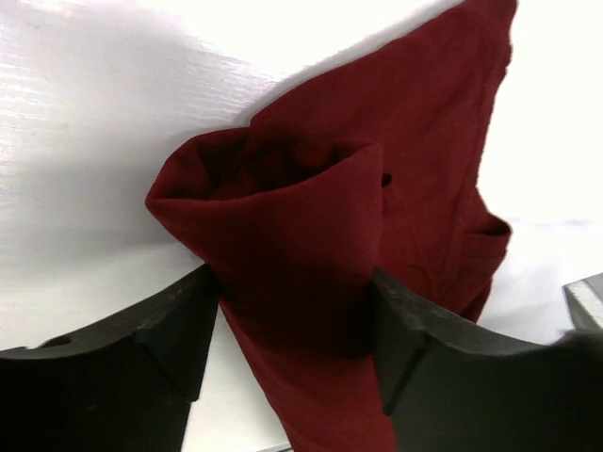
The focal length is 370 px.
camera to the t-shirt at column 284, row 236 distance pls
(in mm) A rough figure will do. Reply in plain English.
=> It's about 113 millimetres away.
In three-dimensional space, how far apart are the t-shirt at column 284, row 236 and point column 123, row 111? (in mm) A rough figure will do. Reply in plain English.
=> They're about 77 millimetres apart.
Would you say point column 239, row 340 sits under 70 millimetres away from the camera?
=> no
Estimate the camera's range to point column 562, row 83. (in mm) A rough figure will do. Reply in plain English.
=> Its depth is about 237 millimetres.
